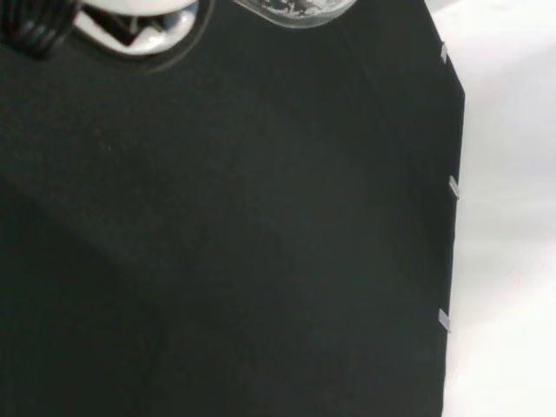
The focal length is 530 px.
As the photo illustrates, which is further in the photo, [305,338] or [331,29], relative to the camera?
[331,29]

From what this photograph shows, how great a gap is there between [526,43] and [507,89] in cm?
12.0

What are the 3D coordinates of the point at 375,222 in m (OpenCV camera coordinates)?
(0.119, 0.017, 0.661)

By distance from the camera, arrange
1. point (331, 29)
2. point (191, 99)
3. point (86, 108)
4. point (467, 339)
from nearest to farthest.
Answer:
point (86, 108), point (191, 99), point (331, 29), point (467, 339)

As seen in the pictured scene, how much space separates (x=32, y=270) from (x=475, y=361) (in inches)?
25.15

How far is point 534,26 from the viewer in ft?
3.50

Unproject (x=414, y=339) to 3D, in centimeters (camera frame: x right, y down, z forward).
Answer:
(17.6, 17.1, 69.9)

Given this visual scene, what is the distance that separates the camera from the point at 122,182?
0.35 meters

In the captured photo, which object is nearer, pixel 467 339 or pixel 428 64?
pixel 467 339

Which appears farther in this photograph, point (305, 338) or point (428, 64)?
point (428, 64)

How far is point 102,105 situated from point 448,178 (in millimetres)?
707

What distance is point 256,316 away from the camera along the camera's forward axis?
0.44 metres

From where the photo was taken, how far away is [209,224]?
16.29 inches

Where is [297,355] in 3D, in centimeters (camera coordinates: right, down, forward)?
(1.5, 13.3, 48.3)

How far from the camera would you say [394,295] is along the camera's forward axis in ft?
2.21

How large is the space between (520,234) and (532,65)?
1.239 feet

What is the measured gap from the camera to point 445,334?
2.595 ft

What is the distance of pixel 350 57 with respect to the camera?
2.212ft

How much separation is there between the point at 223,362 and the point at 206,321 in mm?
36

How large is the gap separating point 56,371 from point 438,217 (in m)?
0.67

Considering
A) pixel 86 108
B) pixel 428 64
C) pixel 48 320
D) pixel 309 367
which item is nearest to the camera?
pixel 48 320

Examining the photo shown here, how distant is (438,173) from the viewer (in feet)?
2.90

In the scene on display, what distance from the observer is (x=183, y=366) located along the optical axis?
1.215 feet
